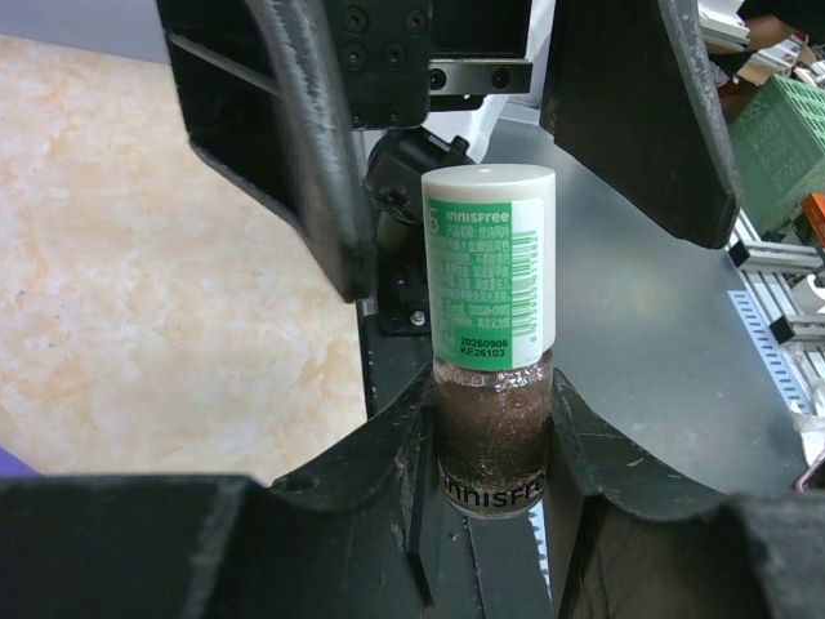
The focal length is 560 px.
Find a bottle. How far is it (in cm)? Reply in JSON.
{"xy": [487, 200], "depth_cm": 8.8}
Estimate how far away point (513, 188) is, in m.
0.088
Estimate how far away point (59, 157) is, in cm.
48.7
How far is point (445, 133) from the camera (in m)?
0.446
